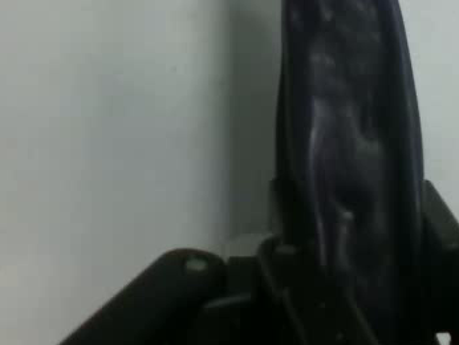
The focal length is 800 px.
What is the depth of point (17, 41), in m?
0.244
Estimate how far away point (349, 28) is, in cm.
16.7
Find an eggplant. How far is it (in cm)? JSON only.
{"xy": [349, 126], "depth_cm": 16.2}
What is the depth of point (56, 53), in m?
0.244
